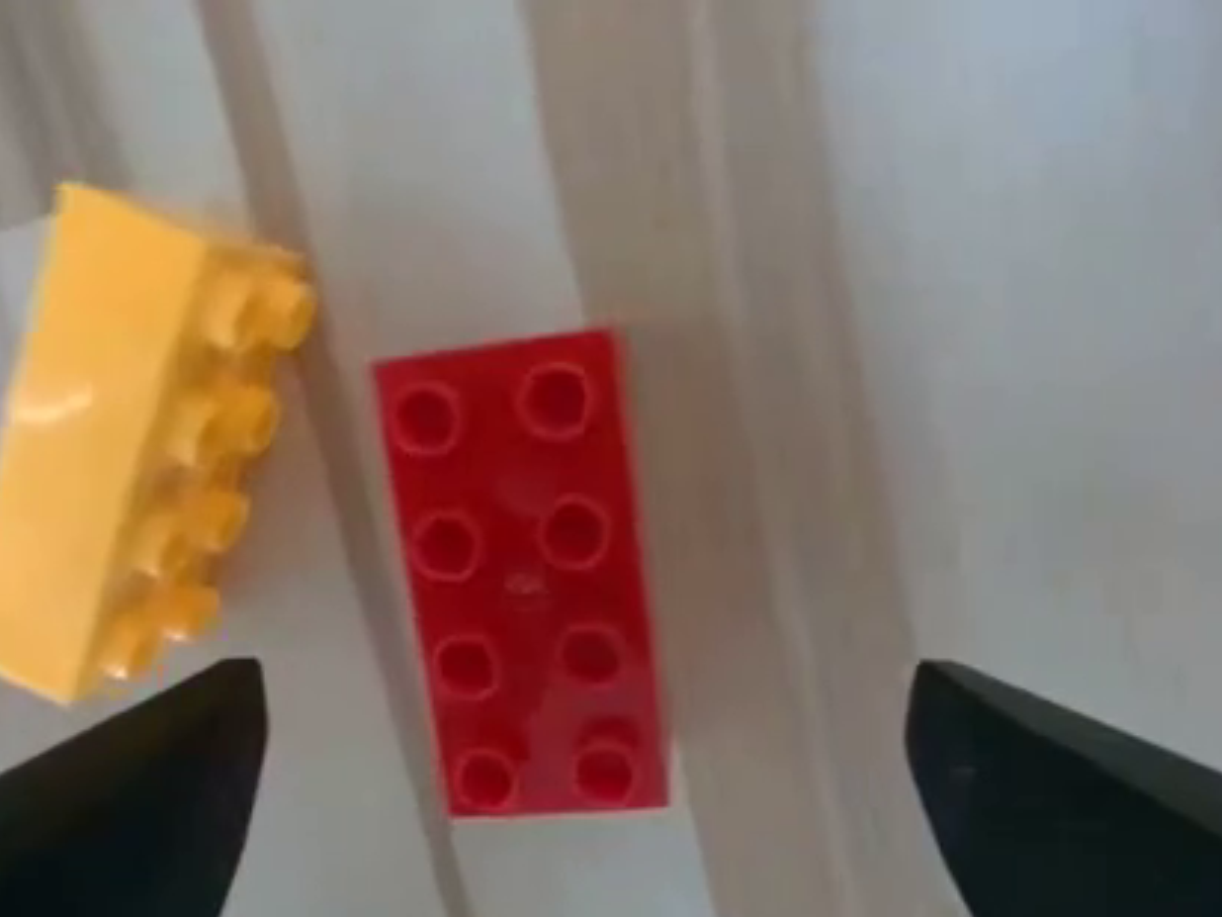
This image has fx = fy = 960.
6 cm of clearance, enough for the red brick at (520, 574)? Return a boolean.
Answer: True
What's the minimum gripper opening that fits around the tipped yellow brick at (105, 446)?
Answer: About 3 cm.
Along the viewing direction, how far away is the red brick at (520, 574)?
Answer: About 12 cm.
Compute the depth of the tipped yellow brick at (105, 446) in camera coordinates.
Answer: About 11 cm.
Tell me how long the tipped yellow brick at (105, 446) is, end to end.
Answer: About 6 cm.
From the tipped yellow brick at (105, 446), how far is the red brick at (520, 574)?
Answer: About 5 cm.
